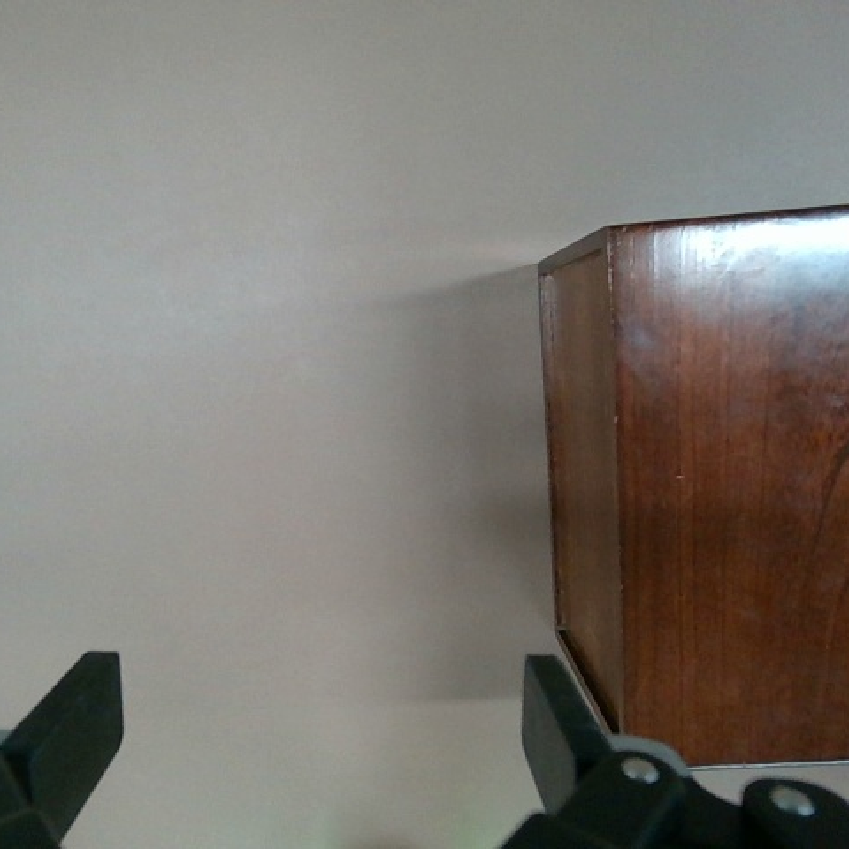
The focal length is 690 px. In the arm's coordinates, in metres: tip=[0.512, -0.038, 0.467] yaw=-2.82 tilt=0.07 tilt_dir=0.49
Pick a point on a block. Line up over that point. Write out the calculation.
Block: pixel (734, 361)
Where the gripper would land: (387, 448)
Gap right in the image ~ 0.212 m
Gap up in the image ~ 0.075 m
Image right, in the arm's axes = (cos(yaw), sin(yaw)) = (cos(-2.82), sin(-2.82)) = (-0.949, -0.316)
Image up, in the arm's axes = (-sin(yaw), cos(yaw)) = (0.316, -0.949)
Move = gap right * image right + gap up * image up = 0.212 * (-0.949, -0.316) + 0.075 * (0.316, -0.949) = (-0.177, -0.138) m
Goal = tip + move = (0.512, -0.038) + (-0.177, -0.138) = (0.335, -0.176) m
Distance to move = sqrt((-0.177)**2 + (-0.138)**2) = 0.224 m
Lined up to begin with (within 0.02 m)? 0.224 >= 0.02, so no
